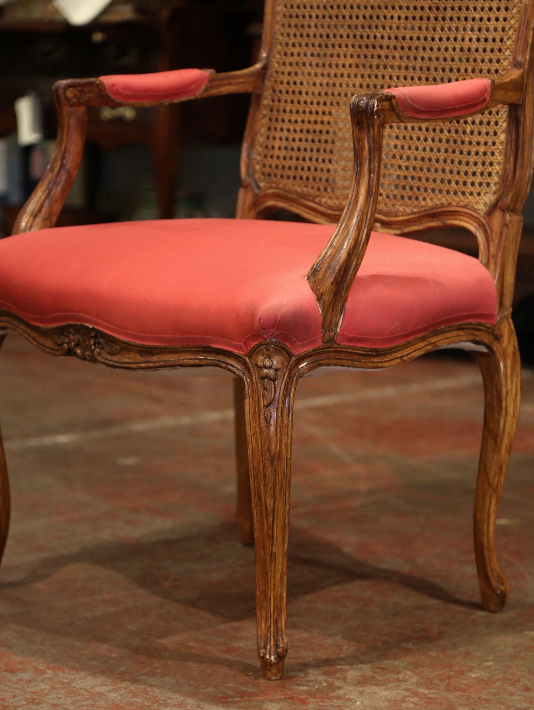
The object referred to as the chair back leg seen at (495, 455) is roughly 1.2 feet long.
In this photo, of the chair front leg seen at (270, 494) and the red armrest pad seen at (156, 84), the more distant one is the red armrest pad.
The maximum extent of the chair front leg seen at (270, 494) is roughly 1.3 feet.
